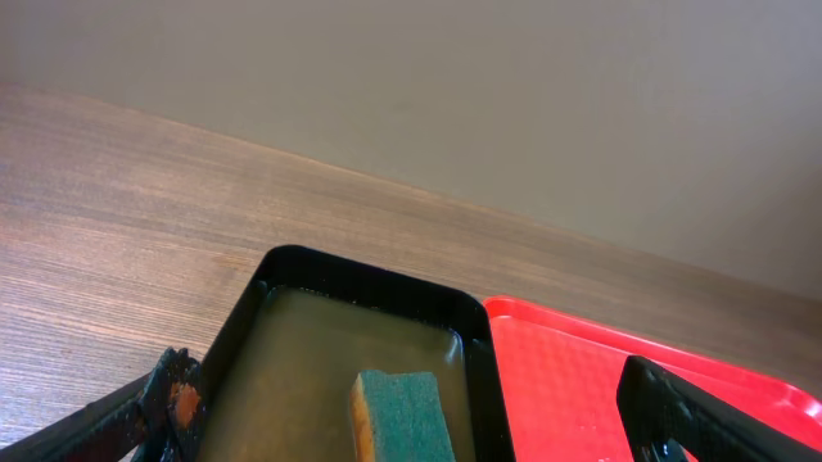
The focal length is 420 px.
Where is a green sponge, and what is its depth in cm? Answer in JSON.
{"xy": [401, 430], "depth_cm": 24.2}
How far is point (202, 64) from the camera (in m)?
0.530
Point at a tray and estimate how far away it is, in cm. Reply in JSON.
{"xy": [332, 318], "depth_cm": 34.0}
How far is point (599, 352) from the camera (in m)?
0.418
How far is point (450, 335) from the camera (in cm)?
36.6
